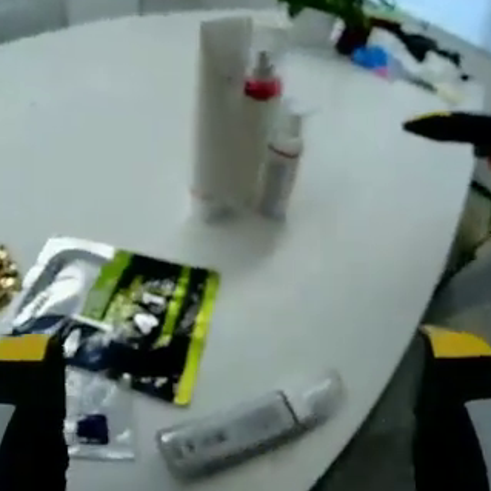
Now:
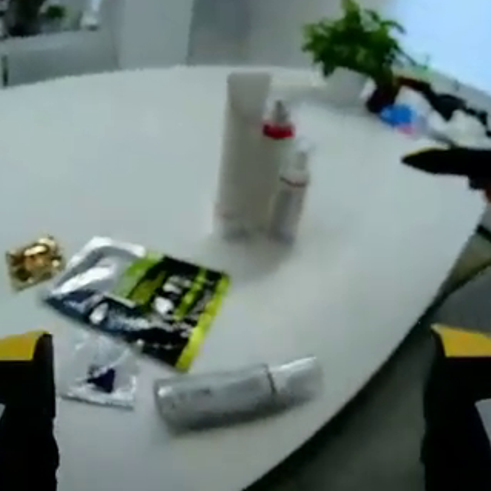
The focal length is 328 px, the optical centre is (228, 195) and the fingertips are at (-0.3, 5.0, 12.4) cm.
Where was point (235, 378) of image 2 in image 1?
[249, 411]
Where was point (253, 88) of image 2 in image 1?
[230, 39]
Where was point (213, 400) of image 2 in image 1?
[227, 444]
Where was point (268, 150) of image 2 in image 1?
[252, 113]
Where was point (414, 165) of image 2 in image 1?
[417, 132]
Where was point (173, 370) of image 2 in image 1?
[171, 407]
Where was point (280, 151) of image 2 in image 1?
[267, 114]
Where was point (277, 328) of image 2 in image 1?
[280, 334]
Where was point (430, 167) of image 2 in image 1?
[433, 134]
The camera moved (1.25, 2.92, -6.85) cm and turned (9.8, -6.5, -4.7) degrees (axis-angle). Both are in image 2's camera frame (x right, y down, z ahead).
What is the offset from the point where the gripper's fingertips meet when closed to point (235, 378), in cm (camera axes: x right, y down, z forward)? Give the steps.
Same point in image 1: (249, 411)
Lens distortion: too large to triangulate
Depth ≈ 20.2 cm
Right of the camera ≈ 0.5 cm
Down from the camera ≈ 12.8 cm
From the fingertips = (right, down, depth) − fingertips = (0.5, 12.8, 20.2) − (-0.3, 5.0, 12.4) = (0.8, 7.8, 7.8) cm
Between the fingers? no
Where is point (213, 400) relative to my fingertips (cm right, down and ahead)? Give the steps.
Same point in image 1: (227, 444)
Lens distortion: too large to triangulate
Depth ≈ 18.9 cm
Right of the camera ≈ -1.0 cm
Down from the camera ≈ 13.9 cm
From the fingertips = (right, down, depth) − fingertips = (-1.0, 13.9, 18.9) − (-0.3, 5.0, 12.4) = (-0.7, 8.9, 6.5) cm
Between the fingers? no
